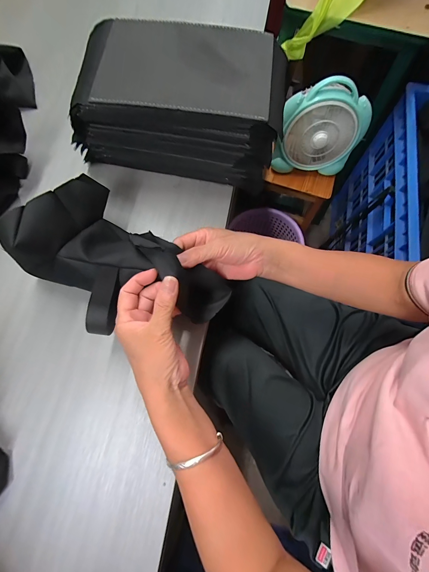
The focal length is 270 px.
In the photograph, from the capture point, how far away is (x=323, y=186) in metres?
0.824

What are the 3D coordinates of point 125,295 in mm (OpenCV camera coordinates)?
(-101, 10, 311)

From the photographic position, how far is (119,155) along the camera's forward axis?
42.0 cm

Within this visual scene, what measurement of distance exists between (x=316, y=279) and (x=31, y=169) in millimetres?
512

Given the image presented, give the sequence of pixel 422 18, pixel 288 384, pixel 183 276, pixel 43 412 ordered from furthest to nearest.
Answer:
pixel 422 18
pixel 288 384
pixel 43 412
pixel 183 276

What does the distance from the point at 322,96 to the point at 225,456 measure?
2.520 ft

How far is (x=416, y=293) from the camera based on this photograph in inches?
13.30

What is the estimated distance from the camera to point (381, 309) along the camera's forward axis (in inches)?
15.22

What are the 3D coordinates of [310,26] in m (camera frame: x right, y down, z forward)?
(0.211, -0.569, 0.596)

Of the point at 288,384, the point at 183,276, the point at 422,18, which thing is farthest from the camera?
the point at 422,18

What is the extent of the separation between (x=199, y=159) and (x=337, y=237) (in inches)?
29.88

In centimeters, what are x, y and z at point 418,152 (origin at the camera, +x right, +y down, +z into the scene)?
(50.3, -32.9, 67.0)

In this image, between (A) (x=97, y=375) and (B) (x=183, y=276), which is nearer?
(B) (x=183, y=276)

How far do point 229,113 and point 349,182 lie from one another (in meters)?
0.904

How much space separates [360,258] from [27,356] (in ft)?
1.591

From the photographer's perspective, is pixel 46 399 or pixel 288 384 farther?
pixel 288 384

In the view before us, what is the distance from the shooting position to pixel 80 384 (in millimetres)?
370

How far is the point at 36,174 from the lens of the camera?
0.475 metres

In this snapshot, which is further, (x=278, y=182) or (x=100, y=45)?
(x=278, y=182)

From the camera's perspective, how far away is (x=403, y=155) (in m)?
0.712

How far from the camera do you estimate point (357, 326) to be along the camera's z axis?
0.475 metres

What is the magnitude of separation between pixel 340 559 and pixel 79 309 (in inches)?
18.74

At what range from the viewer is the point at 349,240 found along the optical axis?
949mm
